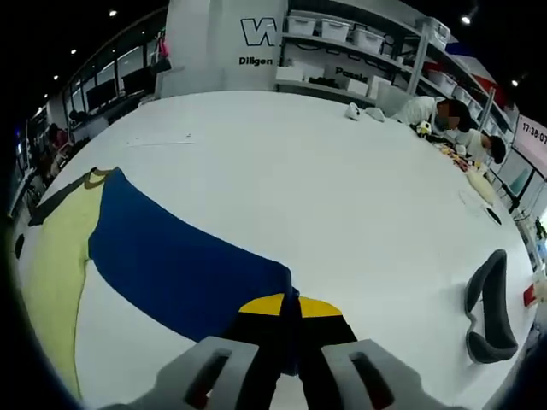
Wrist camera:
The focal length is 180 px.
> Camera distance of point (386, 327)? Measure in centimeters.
Point (386, 327) appears at a camera distance of 13.3 cm.
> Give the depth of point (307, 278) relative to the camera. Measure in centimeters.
The distance from the camera to point (307, 278) is 16.8 cm.
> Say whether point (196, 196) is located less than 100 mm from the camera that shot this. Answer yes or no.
no
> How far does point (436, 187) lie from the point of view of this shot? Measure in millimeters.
Point (436, 187) has a depth from the camera of 327 mm.
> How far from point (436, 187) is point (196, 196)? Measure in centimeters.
Straight-line distance, point (196, 196) to point (436, 187): 51.2 cm.
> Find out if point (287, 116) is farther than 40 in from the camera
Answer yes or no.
no
